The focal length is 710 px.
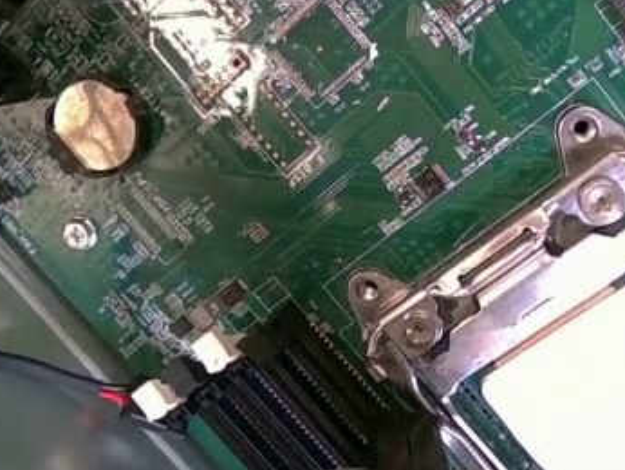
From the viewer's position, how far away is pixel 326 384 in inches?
6.51

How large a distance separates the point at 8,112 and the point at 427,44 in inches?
3.88

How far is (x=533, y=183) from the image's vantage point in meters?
0.144

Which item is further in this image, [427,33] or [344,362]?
[344,362]

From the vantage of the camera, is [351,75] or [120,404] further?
[120,404]

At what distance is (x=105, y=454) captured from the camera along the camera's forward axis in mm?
163

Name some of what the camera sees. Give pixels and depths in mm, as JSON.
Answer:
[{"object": "green motherboard", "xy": [367, 76], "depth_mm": 146}, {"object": "cpu", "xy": [611, 385], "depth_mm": 143}, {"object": "coin battery", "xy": [96, 125], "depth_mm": 159}, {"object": "metal-framed socket", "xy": [582, 192], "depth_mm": 135}]

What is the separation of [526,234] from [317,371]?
58mm

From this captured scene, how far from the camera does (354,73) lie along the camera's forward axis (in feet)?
0.481

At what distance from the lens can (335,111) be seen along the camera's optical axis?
5.90 inches

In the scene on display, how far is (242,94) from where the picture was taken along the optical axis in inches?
6.07

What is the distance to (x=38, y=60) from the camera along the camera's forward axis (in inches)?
6.45

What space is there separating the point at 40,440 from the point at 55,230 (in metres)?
0.051

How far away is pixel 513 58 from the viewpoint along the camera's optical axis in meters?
0.138

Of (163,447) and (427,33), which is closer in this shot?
(427,33)

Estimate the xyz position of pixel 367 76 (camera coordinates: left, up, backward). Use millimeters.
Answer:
(-11, 32, -146)

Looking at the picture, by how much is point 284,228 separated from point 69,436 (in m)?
0.066

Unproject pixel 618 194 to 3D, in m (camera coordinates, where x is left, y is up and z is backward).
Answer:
(-0.059, 0.008, -0.134)
